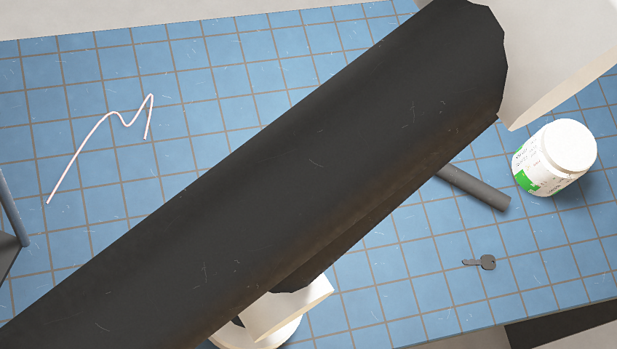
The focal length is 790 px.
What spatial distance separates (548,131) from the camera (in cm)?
106.5

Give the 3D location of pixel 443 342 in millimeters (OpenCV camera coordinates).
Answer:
(328, 409, 1928)

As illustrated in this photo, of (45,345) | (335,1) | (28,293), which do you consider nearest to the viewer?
(45,345)

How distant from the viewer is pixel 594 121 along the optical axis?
1.210 meters

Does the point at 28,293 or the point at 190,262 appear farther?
the point at 28,293

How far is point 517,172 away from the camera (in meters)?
1.129

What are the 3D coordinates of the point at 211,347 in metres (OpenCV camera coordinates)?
(-0.119, 0.211, 0.971)

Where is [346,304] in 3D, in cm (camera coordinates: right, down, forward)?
(4.9, 16.8, 102.6)

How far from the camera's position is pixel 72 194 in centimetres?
100.3

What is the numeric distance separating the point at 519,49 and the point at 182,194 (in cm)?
20.6

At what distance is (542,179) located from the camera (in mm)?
1091

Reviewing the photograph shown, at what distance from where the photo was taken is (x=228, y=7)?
7.027ft

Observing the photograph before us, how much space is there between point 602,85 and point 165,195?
2.284 ft

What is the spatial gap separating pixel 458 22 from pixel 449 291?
0.667m

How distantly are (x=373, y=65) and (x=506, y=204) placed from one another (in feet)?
2.291

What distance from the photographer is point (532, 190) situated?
1.126 metres

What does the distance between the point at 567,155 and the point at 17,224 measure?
69.7 cm

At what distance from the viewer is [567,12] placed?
0.433 metres

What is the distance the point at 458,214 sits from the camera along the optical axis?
110.6cm

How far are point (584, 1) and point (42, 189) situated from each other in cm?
75.3

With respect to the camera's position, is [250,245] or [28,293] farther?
[28,293]

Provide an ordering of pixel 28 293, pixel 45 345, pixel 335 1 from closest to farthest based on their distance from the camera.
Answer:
pixel 45 345 < pixel 28 293 < pixel 335 1
